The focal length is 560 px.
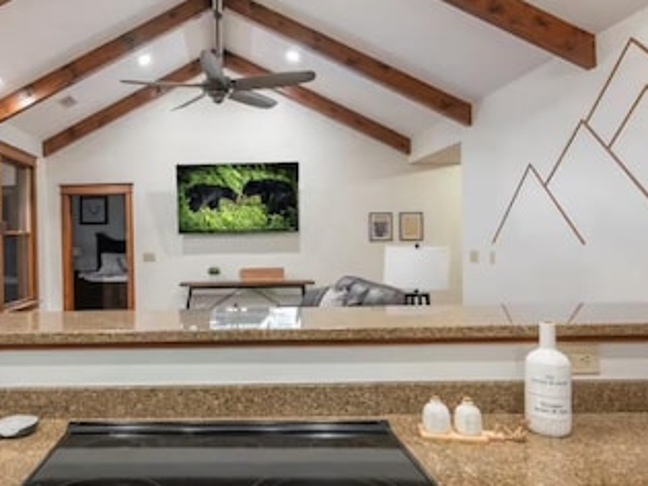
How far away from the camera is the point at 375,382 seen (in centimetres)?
139

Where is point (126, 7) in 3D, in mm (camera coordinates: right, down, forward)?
(-1684, -2004, 4490)

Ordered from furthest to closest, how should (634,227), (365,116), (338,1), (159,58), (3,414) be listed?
(365,116) > (159,58) > (338,1) > (634,227) > (3,414)

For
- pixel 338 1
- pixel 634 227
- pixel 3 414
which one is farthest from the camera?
pixel 338 1

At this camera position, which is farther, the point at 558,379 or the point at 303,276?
the point at 303,276

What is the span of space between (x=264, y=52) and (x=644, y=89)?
382 centimetres

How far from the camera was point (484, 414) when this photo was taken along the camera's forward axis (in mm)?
1402

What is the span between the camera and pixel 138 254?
271 inches

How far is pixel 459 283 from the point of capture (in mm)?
7512

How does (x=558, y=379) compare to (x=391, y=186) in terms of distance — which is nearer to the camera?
(x=558, y=379)

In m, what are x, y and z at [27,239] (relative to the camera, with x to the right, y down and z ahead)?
(-3.63, -0.04, 6.27)

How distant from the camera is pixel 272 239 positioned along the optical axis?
23.6 ft

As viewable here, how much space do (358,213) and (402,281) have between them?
320 centimetres

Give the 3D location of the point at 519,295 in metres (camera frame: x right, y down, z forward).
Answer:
(1.53, 0.43, 4.98)

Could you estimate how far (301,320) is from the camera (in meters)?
1.50

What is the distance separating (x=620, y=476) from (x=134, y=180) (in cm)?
661

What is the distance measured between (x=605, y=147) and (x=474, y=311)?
104 inches

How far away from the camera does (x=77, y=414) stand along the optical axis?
49.2 inches

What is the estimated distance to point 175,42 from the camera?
5712 millimetres

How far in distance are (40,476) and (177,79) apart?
6387 mm

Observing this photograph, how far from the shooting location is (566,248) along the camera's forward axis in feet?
14.0

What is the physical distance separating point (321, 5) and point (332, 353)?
3.96 meters

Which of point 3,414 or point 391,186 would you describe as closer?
point 3,414
